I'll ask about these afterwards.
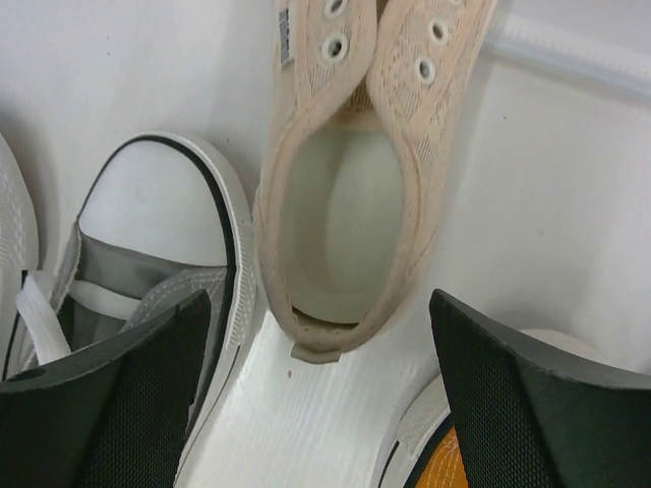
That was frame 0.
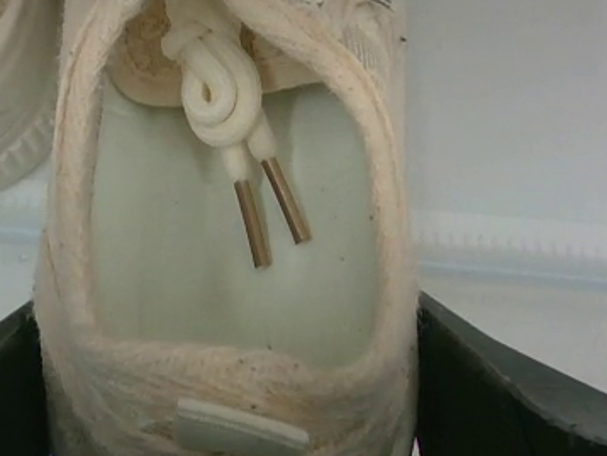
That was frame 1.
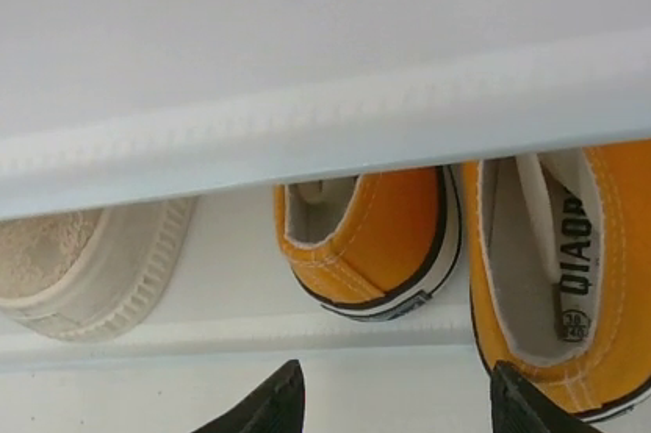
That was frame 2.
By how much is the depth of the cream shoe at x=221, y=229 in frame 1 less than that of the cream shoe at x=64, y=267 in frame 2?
8.1 cm.

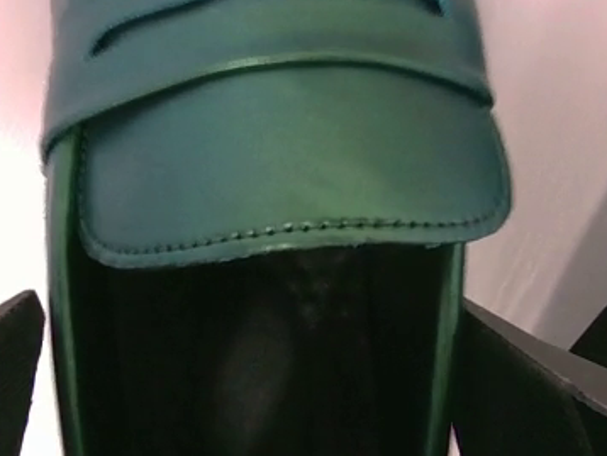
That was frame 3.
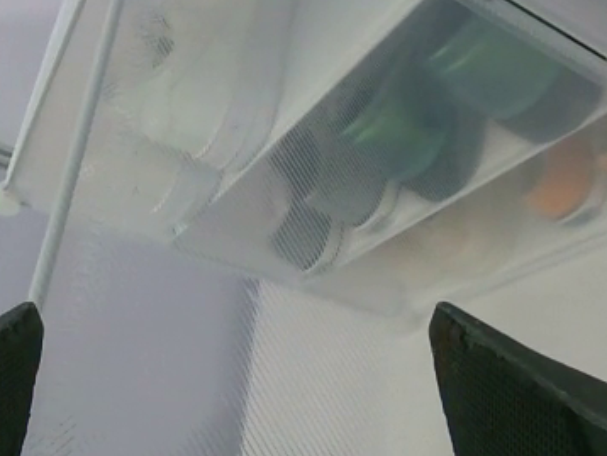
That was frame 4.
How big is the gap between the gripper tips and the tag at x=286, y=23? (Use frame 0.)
Around 9.7 cm.

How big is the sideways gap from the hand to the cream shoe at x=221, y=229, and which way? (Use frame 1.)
Left by 0.3 cm.

